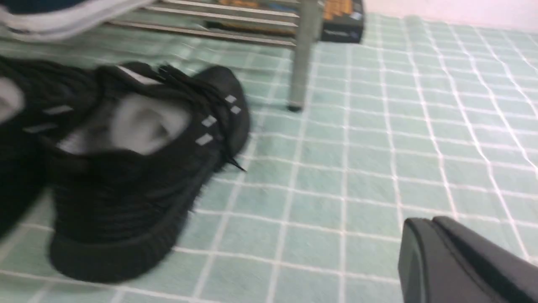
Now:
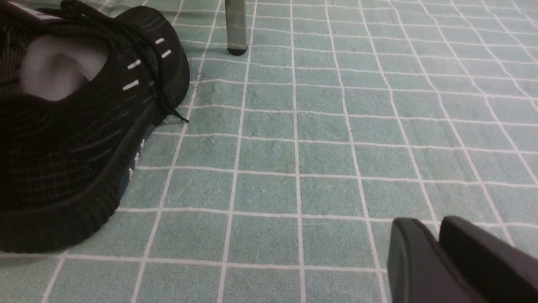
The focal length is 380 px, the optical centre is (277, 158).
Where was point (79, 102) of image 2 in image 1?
[159, 153]
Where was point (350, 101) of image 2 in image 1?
[400, 163]
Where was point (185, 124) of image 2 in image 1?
[242, 174]
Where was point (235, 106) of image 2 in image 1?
[289, 160]
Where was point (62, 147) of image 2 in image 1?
[141, 189]
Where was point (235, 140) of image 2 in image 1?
[286, 193]
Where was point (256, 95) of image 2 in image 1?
[309, 151]
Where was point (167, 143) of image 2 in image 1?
[225, 190]
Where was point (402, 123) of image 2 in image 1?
[450, 190]
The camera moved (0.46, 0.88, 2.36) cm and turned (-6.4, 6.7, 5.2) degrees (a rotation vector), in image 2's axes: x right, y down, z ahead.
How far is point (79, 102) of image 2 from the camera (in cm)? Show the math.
In image 1: (159, 153)
Lens distortion: small
Without the rotation = (159, 153) rotated by (6.4, -6.7, -5.2) degrees = (105, 123)
Parallax in x = 105 - 79 = 26 px
Pixels from centre = 105 - 277 = -172 px
Depth = (focal length * move right - pixels from centre * move ahead) / parallax = (380 * 0.46 - (-172) * 2.36) / 26 = (174.8 - (-405.92)) / 26 = 580.72 / 26 = 22.3 cm
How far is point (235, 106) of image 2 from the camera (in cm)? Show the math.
In image 1: (289, 160)
Lens distortion: small
Without the rotation = (289, 160) rotated by (6.4, -6.7, -5.2) degrees = (243, 118)
Parallax in y = 118 - 106 = 12 px
Pixels from centre = 118 - 158 = -40 px
Depth = (focal length * move down - pixels from centre * move ahead) / parallax = (380 * 0.88 - (-40) * 2.36) / 12 = (334.4 - (-94.4)) / 12 = 428.8 / 12 = 35.7 cm
